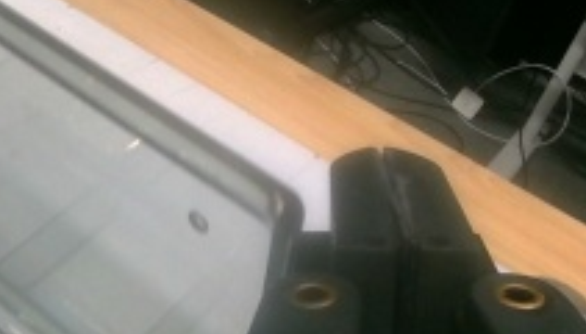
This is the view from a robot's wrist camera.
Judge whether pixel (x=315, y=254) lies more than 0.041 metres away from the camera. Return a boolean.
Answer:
true
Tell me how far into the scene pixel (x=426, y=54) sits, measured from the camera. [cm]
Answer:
Around 185.1 centimetres.
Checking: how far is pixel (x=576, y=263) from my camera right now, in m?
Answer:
It's 0.338 metres away.
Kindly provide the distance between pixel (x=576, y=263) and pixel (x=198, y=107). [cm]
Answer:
The distance is about 23.6 centimetres.
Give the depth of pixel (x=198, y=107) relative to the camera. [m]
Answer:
Estimated at 0.350 metres.
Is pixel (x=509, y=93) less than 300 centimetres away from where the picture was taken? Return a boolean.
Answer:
true
